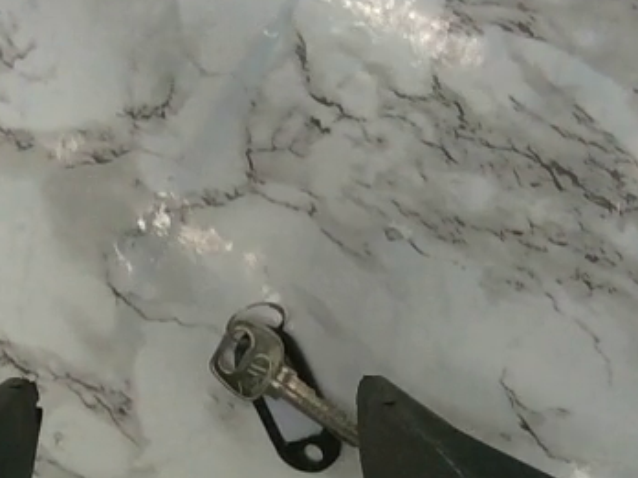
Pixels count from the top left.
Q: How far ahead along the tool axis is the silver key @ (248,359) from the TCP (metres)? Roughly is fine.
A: 0.05 m
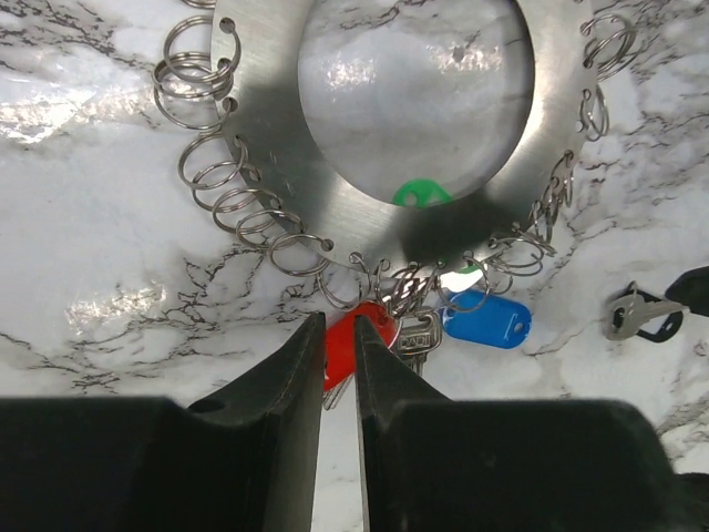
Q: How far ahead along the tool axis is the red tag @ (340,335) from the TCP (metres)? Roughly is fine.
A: 0.01 m
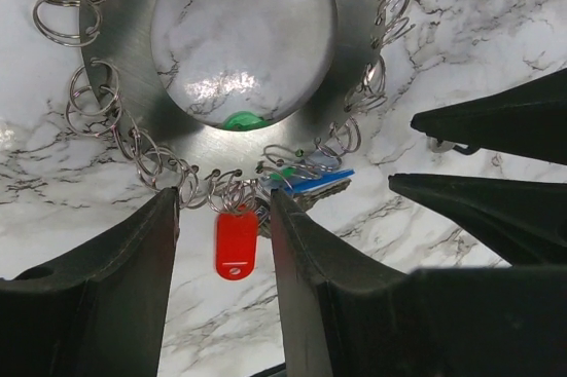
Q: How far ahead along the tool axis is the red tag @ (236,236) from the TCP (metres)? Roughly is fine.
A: 0.02 m
